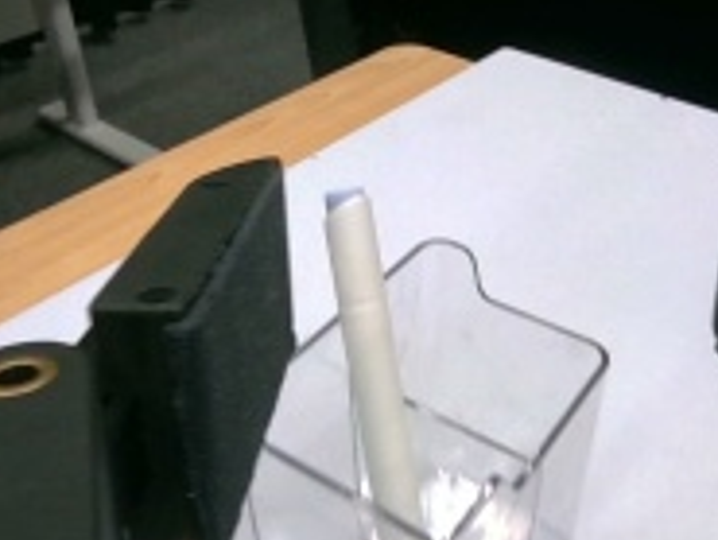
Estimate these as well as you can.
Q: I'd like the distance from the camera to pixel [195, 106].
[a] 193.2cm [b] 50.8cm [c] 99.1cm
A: a
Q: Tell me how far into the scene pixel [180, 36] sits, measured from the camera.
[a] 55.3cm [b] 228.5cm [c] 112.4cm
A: b
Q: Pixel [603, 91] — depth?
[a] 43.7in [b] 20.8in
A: b
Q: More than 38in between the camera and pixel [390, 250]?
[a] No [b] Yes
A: a
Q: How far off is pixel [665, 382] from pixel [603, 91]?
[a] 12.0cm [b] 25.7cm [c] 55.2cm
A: b
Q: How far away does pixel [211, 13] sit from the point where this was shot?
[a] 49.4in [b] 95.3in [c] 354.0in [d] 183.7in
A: b
